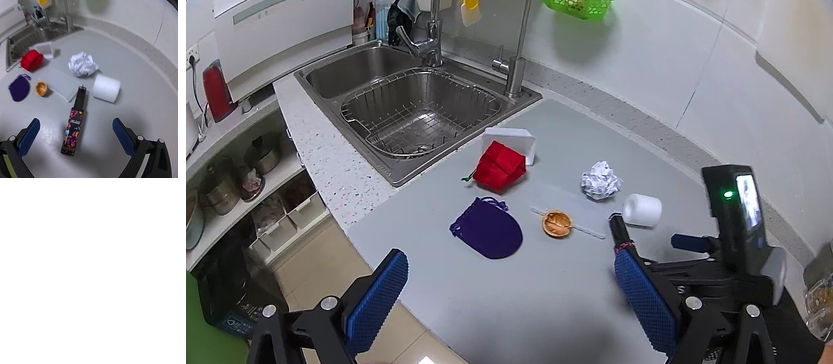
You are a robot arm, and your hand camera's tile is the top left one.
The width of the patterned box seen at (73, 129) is 2.1cm.
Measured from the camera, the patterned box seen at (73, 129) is 13.3cm away.
